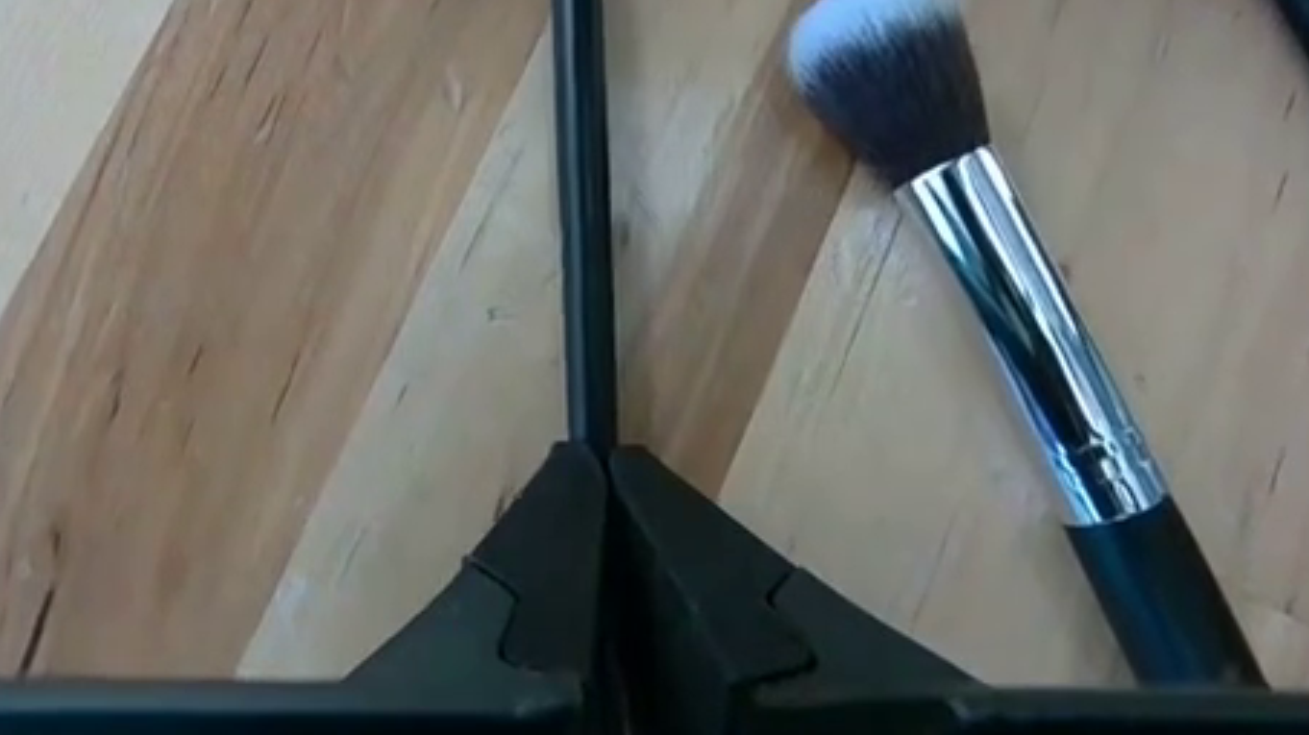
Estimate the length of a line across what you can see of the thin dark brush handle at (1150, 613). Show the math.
Real size ≈ 1.1 cm
Edge pixels: (1114, 632), (1214, 582)
Size in pixels = √((1214 - 1114)² + (632 - 582)²) = 112 px
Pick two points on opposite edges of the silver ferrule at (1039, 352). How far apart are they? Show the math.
Real size ≈ 3.9 cm
Edge pixels: (944, 167), (1125, 517)
Size in pixels = √((1125 - 944)² + (517 - 167)²) = 394 px
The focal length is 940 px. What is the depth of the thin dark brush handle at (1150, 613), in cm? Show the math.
Distance = focal length × real size / size in pixels = 940 × 1.1 / 112 = 9.2 cm
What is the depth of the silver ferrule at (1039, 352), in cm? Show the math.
Distance = focal length × real size / size in pixels = 940 × 3.9 / 394 = 9.3 cm
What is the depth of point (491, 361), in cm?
9.6
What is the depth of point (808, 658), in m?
0.061
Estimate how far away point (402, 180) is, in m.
0.097
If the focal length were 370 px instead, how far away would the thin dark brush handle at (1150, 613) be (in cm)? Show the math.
Distance = focal length × real size / size in pixels = 370 × 1.1 / 112 = 3.6 cm
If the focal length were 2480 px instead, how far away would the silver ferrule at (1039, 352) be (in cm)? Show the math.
Distance = focal length × real size / size in pixels = 2480 × 3.9 / 394 = 24.5 cm
